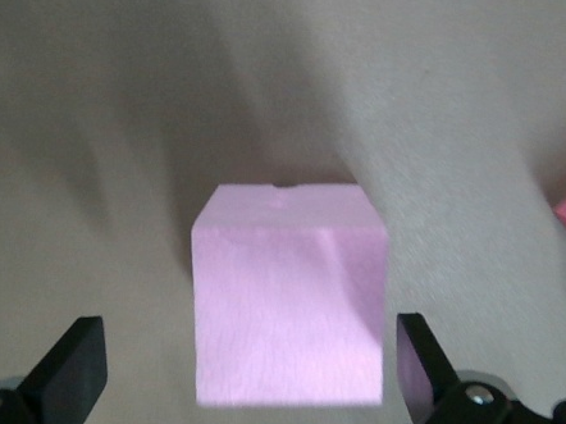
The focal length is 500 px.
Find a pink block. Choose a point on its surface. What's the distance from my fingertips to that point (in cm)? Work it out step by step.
Where the fingertips would meet: pixel (252, 320), depth ≈ 16.4 cm
Pink block: pixel (288, 259), depth ≈ 15.0 cm
Forward = object depth − fingertip depth = 15.0 − 16.4 = -1.4 cm
Right of the fingertips ≈ 1.2 cm
Down from the fingertips ≈ -2.4 cm
Straight-line distance = √(forward² + right² + down²) = √((-1.4)² + 1.2² + (-2.4)²) = 3.0 cm
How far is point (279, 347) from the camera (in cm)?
15.3
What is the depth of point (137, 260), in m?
0.214
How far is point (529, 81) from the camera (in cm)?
20.3
